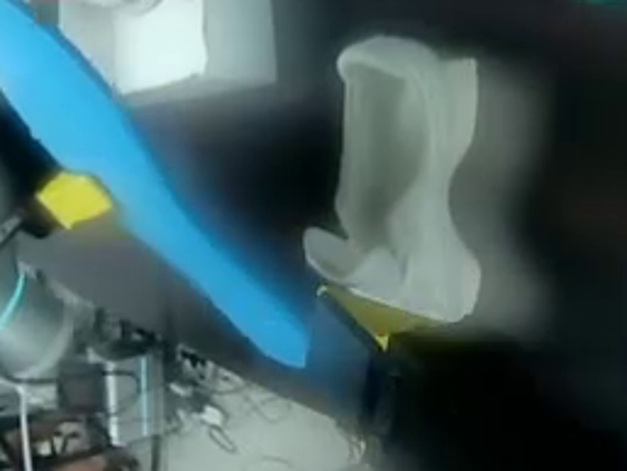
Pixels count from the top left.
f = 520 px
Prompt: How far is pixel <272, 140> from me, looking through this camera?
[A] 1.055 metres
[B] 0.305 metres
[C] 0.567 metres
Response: C

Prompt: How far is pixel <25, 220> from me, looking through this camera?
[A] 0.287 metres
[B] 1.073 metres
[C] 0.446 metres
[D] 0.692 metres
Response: A

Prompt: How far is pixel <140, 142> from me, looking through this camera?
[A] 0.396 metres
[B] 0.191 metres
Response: B

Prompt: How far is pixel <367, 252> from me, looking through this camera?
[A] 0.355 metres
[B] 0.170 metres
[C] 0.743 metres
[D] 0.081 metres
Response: A

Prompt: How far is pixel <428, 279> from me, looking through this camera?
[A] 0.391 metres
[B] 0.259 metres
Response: A

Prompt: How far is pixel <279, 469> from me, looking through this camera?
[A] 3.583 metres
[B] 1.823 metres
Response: B

